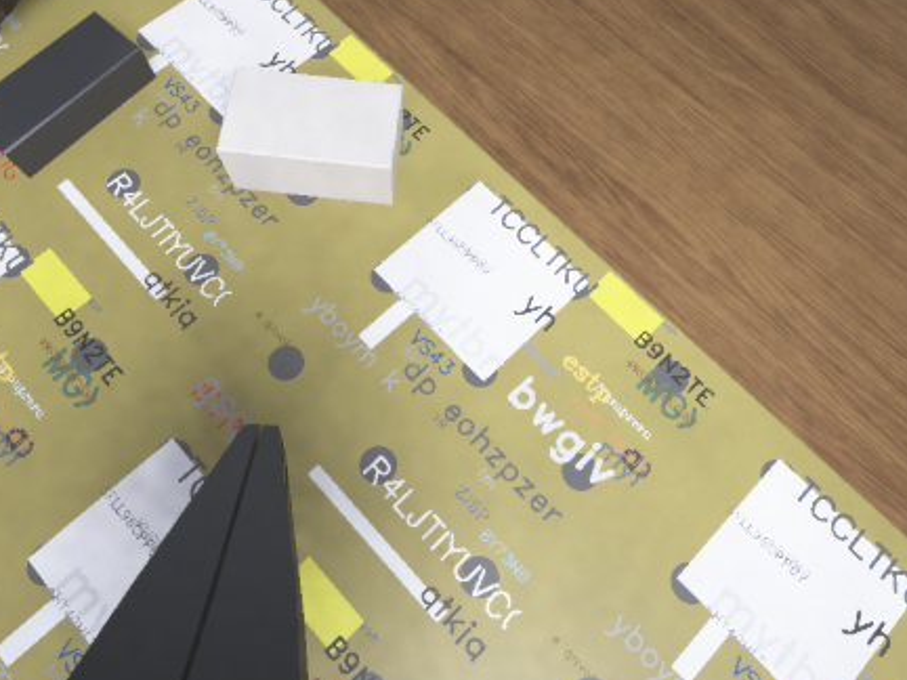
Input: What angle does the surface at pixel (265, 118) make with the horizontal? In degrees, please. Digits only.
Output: 0
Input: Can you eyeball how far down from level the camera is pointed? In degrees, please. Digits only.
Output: 72
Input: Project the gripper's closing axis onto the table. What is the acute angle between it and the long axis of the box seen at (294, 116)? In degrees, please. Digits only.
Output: 4
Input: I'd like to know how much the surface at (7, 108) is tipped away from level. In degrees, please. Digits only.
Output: 0
